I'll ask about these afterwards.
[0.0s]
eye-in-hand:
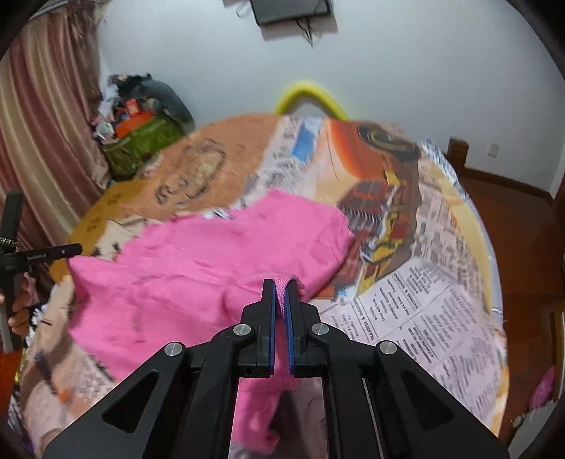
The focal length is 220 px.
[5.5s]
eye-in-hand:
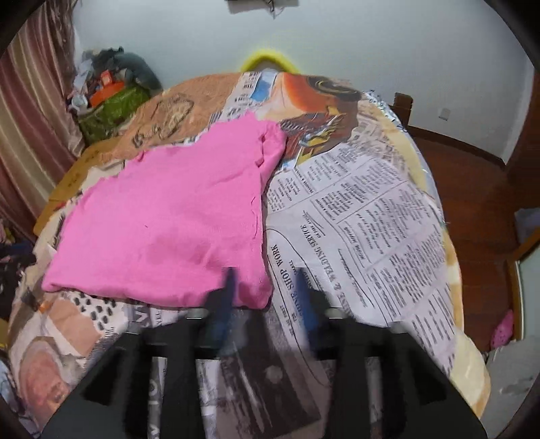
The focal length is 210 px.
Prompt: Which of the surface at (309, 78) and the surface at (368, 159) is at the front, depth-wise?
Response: the surface at (368, 159)

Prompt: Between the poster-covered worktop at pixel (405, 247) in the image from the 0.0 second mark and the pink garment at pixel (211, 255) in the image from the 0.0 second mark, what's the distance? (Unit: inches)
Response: 8.3 in

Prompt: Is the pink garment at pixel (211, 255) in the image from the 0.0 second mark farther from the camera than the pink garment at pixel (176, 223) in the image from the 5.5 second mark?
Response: yes

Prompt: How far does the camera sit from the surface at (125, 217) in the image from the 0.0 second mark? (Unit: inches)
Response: 18.8 in

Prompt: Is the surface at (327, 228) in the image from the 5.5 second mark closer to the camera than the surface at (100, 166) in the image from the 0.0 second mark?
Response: yes

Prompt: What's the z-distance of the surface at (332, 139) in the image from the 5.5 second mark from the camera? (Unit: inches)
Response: 9.3 in

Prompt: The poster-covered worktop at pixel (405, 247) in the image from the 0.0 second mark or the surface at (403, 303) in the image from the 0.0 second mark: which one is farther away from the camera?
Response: the poster-covered worktop at pixel (405, 247) in the image from the 0.0 second mark

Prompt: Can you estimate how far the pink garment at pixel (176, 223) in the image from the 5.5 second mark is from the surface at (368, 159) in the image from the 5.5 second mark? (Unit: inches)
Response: 8.0 in

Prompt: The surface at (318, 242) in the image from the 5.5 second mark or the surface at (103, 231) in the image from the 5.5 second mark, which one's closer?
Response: the surface at (318, 242) in the image from the 5.5 second mark

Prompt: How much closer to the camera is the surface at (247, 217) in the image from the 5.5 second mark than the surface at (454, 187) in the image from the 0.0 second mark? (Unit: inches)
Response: 5.3 in

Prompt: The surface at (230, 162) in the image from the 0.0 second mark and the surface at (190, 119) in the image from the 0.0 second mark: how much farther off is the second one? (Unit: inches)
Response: 36.2 in

